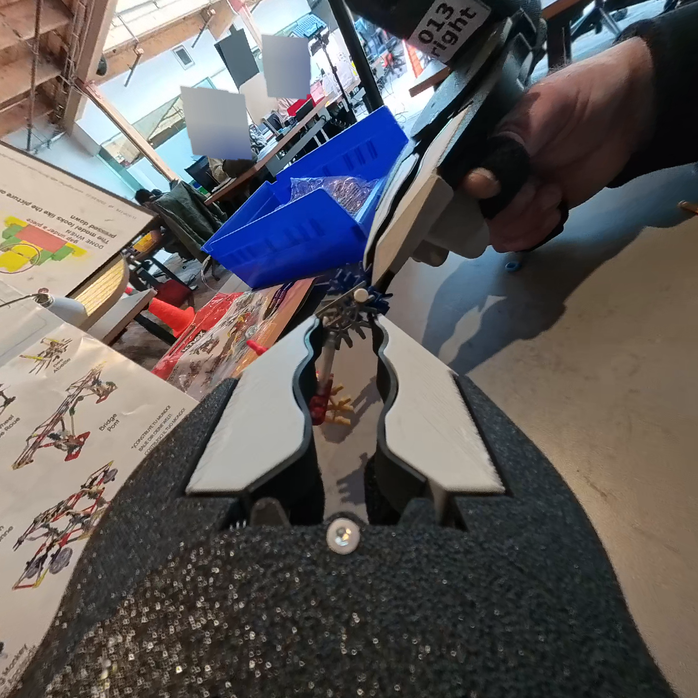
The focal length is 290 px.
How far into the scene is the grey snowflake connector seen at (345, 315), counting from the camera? I'd estimate 14.1 cm.
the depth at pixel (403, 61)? It's 412.3 cm away.
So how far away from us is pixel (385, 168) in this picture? It's 45.8 cm away.
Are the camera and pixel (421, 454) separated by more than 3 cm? yes
